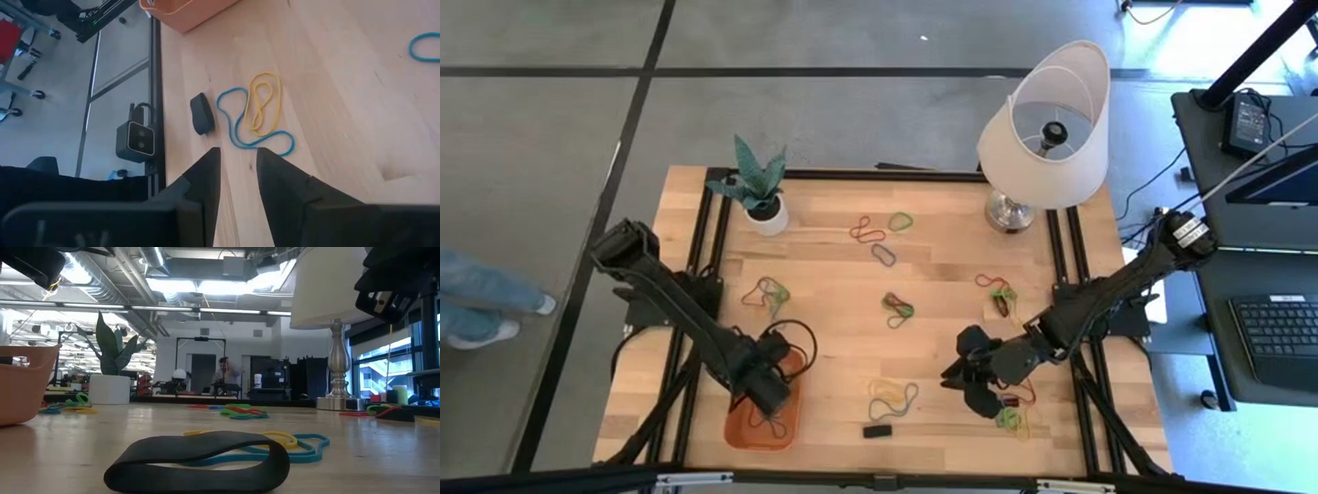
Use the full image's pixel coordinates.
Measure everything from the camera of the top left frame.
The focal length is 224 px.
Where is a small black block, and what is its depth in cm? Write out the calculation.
Location: (201, 114)
Edge pixels: (192, 116), (212, 111)
Span in the image = √((212 - 192)² + (116 - 111)²) = 21 px
Actual span ≈ 2.7 cm
Depth = focal length · actual span / span in the image = 224 · 2.7 / 21 = 28.8 cm
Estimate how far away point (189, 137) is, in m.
0.31
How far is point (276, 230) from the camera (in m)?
0.08
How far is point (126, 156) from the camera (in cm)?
29.3
